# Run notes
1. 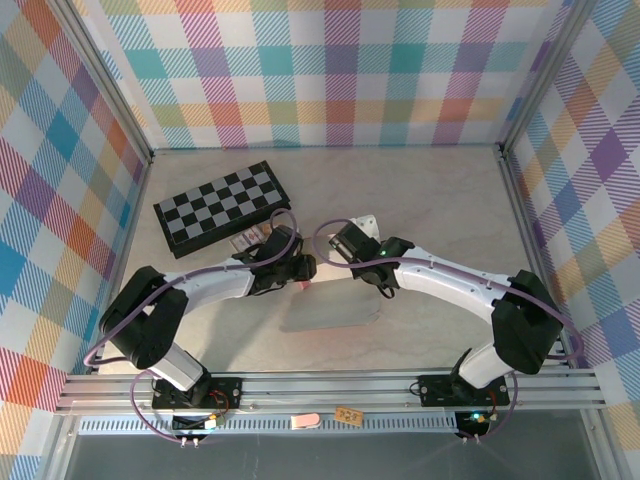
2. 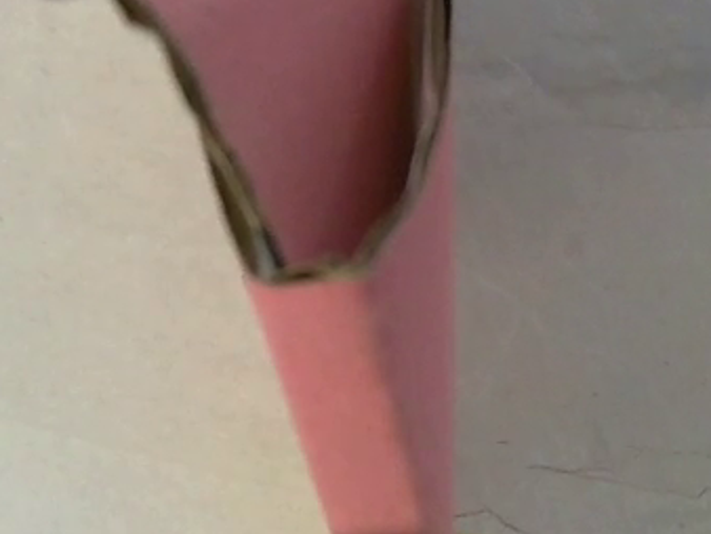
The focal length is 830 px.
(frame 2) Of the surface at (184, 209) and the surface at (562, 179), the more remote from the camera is the surface at (562, 179).
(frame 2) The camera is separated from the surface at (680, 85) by 23.9 cm.
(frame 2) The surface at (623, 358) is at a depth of 22.1 cm.
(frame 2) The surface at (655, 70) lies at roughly 23.9 cm from the camera.
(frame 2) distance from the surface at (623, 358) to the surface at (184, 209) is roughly 12.9 cm
